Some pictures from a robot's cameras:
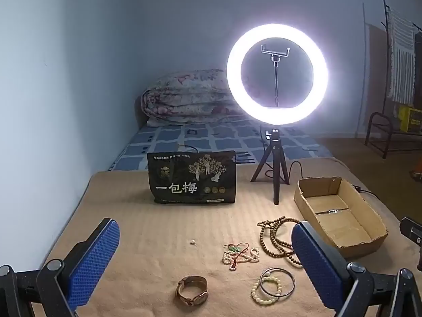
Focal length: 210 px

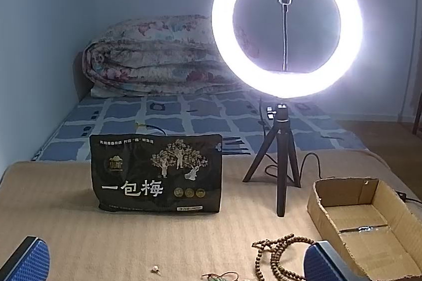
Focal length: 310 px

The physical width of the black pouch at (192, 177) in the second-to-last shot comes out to 14.3 centimeters.
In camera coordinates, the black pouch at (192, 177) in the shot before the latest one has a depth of 55.3 centimeters.
